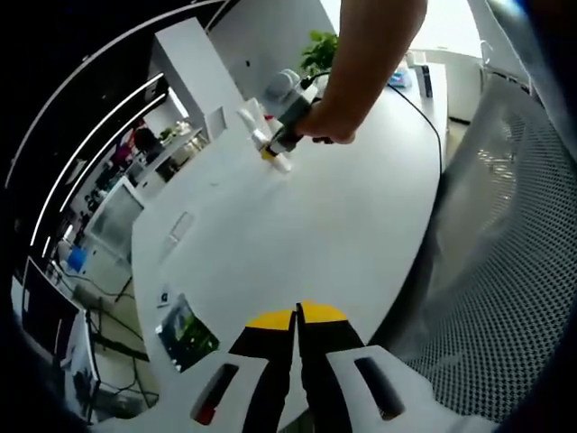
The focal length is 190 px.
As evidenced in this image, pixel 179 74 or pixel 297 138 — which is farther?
pixel 179 74

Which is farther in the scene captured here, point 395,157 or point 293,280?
point 395,157

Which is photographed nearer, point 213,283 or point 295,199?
point 213,283

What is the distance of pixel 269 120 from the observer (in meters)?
0.43

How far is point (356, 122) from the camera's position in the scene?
220 millimetres

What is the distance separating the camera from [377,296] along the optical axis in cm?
20.0

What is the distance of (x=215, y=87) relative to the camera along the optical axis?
7.393 feet

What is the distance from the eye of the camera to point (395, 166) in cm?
32.6

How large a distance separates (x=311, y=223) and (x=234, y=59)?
12.640 ft

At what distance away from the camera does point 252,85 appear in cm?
292.5

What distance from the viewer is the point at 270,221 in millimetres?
360

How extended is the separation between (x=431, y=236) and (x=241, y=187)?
445mm

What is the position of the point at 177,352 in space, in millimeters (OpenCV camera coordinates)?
(-206, 243, 231)

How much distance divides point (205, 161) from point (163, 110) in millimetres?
5337

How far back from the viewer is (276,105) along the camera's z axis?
9.80 inches

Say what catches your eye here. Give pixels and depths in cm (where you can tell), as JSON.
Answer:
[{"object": "mesh chair", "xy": [505, 271]}, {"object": "bottles", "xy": [254, 128]}, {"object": "small tag", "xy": [163, 295], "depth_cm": 34.1}, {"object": "dark card", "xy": [185, 330], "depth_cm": 25.7}]

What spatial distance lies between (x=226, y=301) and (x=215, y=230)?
0.18 meters

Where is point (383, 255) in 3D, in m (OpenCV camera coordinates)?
(0.122, 0.053, 0.231)
